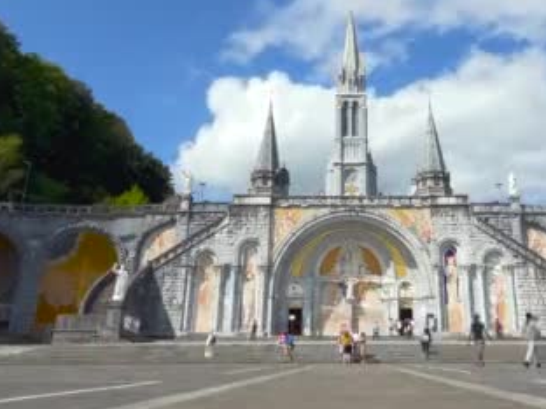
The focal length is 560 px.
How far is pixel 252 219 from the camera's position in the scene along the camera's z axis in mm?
29749

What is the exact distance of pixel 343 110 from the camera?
51184mm

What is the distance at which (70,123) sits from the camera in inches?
1663

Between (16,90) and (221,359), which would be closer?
(221,359)

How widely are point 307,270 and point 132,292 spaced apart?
8.67 meters

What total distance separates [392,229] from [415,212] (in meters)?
1.52

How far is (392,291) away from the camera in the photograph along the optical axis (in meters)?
29.5

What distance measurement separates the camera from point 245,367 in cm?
1469

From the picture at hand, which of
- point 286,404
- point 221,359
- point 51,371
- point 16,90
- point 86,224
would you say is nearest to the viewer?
point 286,404

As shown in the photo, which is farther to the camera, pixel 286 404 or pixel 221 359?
pixel 221 359

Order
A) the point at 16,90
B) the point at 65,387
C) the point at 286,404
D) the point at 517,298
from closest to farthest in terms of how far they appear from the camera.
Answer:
the point at 286,404 < the point at 65,387 < the point at 517,298 < the point at 16,90

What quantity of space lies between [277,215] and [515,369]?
62.3 ft

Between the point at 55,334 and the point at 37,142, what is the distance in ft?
59.4

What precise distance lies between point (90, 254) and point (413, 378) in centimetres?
2816

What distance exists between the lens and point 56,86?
41338 millimetres

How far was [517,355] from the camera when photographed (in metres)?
19.0

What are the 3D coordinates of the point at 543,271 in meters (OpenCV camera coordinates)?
(13.21, 3.33, 26.05)

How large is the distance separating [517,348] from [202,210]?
18.4 meters

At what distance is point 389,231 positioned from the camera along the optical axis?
95.7 ft

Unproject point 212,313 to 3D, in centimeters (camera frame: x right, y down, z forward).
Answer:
(-282, 533, 2852)

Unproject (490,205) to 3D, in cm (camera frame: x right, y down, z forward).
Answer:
(1264, 7, 3123)

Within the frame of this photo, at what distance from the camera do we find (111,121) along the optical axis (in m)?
47.2

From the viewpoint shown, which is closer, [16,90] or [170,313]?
[170,313]
